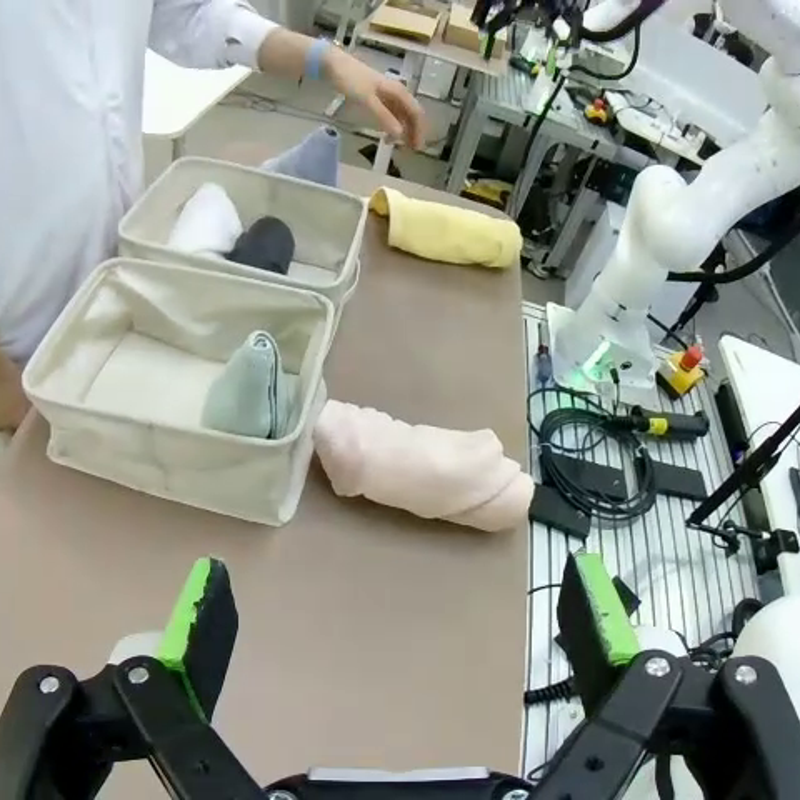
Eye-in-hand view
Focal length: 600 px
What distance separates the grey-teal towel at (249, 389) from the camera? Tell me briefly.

The camera is 501 mm from the grey-teal towel at (249, 389).

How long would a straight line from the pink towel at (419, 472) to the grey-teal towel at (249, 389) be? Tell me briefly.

195 mm or so.

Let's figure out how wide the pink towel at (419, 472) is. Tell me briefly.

It's about 92 mm across.

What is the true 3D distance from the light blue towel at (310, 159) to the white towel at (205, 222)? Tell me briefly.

I'd say 203 mm.

